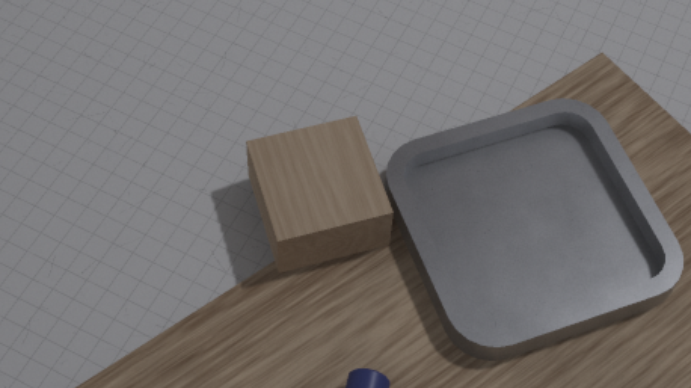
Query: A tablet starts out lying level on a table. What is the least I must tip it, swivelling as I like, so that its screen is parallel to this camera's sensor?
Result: 32 deg.
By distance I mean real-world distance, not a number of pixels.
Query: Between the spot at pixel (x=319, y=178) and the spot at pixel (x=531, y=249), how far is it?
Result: 10cm.
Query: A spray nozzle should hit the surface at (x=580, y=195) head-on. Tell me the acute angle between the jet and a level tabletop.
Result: 90 deg.
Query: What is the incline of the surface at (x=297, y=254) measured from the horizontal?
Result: 90 deg.
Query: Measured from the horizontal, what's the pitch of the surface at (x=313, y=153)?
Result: 0 deg.
